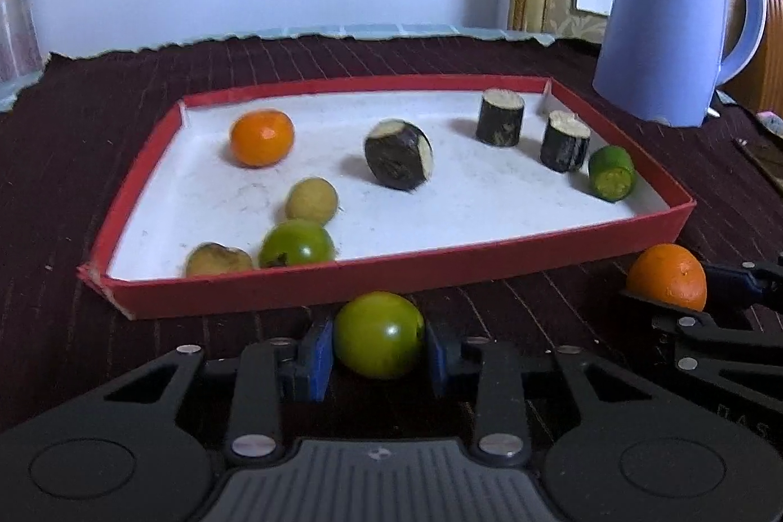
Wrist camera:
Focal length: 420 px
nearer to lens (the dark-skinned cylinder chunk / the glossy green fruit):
glossy green fruit
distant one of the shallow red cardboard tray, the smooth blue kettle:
smooth blue kettle
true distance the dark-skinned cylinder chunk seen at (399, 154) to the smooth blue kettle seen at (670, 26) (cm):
34
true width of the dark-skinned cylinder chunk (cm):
4
